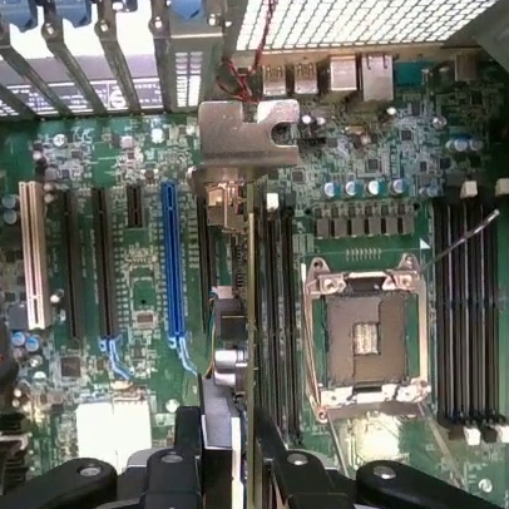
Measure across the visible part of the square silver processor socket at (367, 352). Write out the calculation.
Real size ~ 8.1 cm
Opposite edges: (364, 271), (370, 404)
Apparent size = sqrt((370 - 364)**2 + (404 - 271)**2) = 133 px
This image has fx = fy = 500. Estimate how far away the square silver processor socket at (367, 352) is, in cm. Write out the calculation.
Depth = focal length * real size / apparent size = 500 * 8.1 / 133 = 30.5 cm
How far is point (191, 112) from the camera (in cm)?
29.4
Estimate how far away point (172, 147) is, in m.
0.296
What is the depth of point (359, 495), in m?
0.099
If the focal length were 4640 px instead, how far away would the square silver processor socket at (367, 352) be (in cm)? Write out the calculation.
Depth = focal length * real size / apparent size = 4640 * 8.1 / 133 = 282.6 cm
